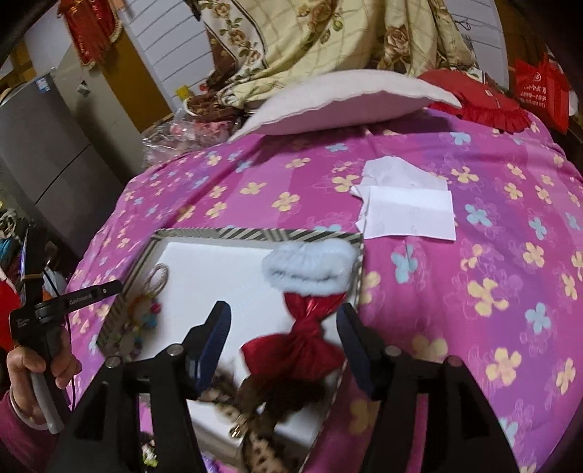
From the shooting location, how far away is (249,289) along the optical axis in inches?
9.71

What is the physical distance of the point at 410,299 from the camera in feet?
0.579

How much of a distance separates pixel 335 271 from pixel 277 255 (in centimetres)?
5.5

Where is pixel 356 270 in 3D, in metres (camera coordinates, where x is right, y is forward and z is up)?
(0.062, 0.177, -0.018)

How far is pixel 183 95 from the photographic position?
851 millimetres

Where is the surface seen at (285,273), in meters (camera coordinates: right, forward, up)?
(0.004, 0.199, -0.022)

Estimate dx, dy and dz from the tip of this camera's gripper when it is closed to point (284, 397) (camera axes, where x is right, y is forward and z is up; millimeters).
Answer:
(1, 4, -69)

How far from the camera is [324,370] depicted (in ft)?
0.467

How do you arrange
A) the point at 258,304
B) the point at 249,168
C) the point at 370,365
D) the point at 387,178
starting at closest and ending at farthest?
the point at 370,365
the point at 258,304
the point at 387,178
the point at 249,168

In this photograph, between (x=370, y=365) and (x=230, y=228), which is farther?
(x=230, y=228)

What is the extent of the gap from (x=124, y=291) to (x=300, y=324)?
0.288 m

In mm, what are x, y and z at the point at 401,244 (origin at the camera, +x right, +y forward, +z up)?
(128, 213, 5)

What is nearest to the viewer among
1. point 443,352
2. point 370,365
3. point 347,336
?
point 370,365

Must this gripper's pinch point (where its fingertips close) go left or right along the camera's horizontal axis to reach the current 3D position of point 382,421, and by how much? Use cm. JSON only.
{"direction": "right", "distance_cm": 2.7}

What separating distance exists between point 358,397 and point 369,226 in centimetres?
17.5

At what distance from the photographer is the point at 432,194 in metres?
0.207

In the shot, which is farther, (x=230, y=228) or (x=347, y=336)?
(x=230, y=228)

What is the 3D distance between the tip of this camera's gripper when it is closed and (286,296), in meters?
0.087

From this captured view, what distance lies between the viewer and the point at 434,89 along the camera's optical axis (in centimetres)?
23.9

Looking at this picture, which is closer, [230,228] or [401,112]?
[230,228]

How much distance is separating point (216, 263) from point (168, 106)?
3.869ft

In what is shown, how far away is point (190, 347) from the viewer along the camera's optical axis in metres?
0.077

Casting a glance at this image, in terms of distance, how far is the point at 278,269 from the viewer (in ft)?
0.646

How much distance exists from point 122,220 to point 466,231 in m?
0.781

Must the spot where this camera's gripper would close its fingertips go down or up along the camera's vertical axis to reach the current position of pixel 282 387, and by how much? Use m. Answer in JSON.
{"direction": "down", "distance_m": 0.065}

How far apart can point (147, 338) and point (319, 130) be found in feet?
1.590

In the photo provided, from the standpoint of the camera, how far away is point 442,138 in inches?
10.55
